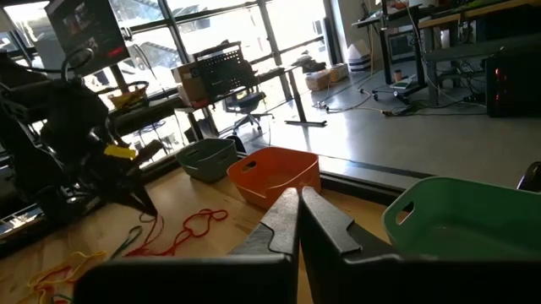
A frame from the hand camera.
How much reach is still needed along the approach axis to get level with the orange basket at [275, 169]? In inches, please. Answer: About 14.8 inches
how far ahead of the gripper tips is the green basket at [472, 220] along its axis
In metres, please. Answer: About 0.136 metres
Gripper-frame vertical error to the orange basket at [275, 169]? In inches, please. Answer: 6.1 inches down
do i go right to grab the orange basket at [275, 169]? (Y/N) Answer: N
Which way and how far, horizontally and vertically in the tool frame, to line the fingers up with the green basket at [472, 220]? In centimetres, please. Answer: 18.7 centimetres right, 10.4 centimetres down
